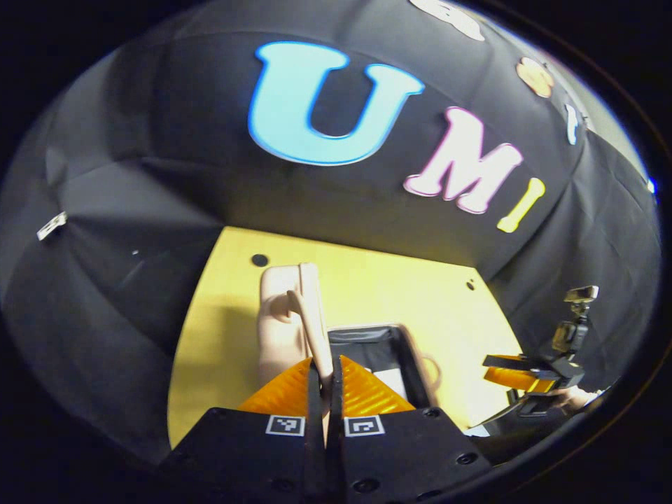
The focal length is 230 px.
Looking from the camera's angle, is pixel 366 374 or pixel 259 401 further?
pixel 366 374

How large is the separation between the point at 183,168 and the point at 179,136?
10.3 cm

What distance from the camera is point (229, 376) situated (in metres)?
0.325

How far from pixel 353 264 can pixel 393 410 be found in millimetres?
633

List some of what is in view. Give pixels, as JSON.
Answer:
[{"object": "lid", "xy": [289, 315]}]

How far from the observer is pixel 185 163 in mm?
421

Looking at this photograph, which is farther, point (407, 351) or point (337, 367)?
point (407, 351)

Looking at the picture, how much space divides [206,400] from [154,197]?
550mm

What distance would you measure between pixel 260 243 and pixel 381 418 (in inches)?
25.19

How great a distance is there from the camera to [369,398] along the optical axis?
8.2 centimetres

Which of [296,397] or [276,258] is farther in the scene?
[276,258]

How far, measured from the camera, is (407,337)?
45.4 cm

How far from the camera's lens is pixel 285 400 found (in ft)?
0.261

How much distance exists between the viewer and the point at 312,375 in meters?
0.105

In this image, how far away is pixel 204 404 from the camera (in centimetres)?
25.3

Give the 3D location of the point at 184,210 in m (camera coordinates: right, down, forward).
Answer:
(-0.426, -0.136, 0.527)

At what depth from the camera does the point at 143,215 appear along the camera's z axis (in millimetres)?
428

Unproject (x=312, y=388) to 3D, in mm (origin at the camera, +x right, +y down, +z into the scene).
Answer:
(-11, 76, 91)
